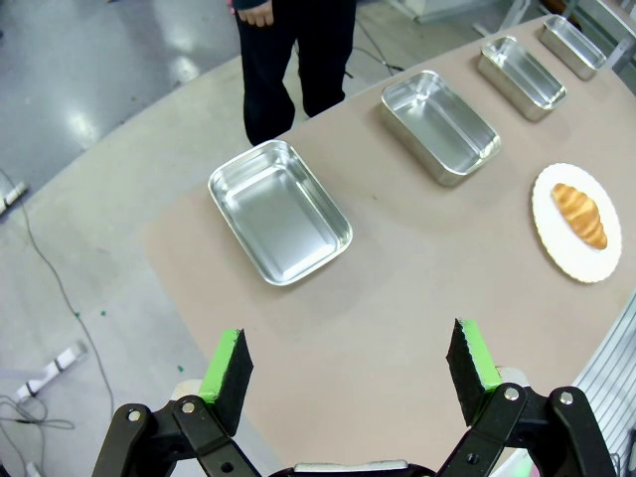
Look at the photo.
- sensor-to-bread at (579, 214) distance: 48.8 cm
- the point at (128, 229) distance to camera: 143.6 cm
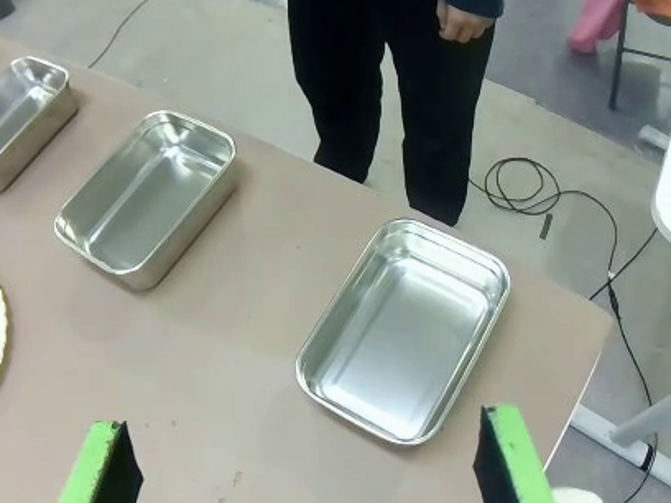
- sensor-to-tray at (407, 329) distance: 53.4 cm
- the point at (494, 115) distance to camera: 182.3 cm
